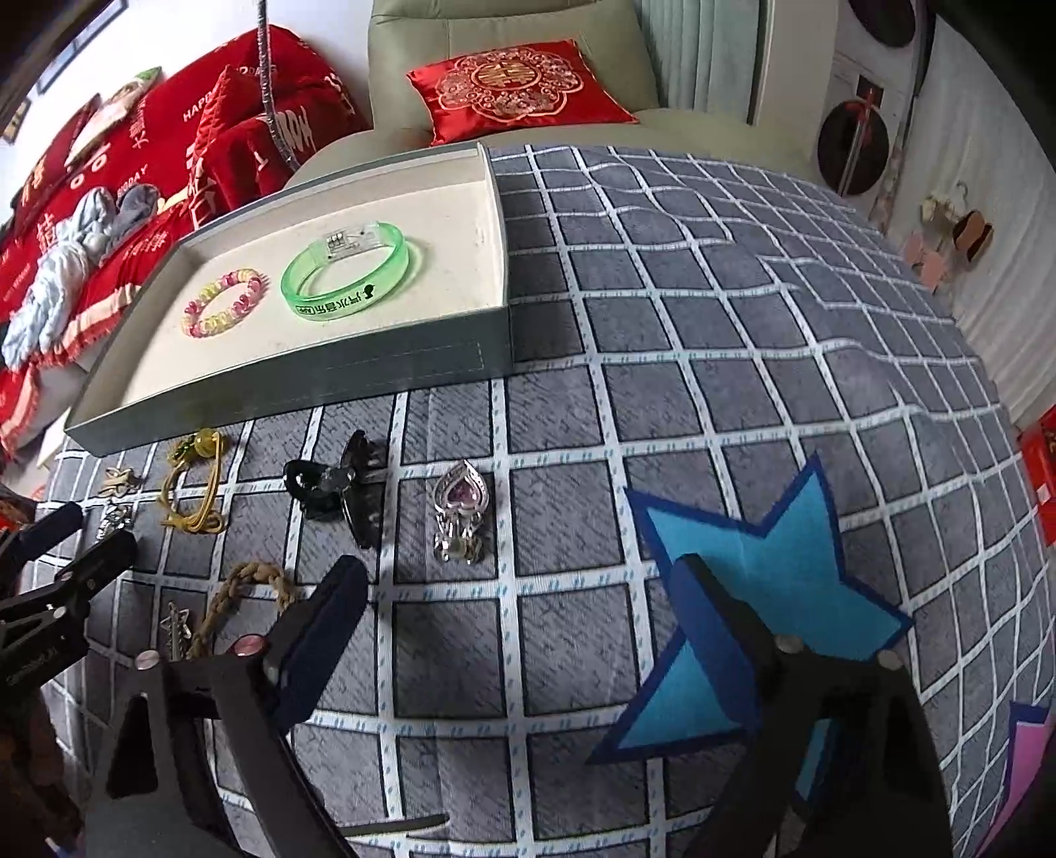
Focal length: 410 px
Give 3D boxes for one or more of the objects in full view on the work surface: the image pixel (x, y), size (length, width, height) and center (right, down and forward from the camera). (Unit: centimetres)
1. black claw hair clip: [323, 492], [3.8, 2.9, 1.8], [-6.7, 1.9, 12.7] cm

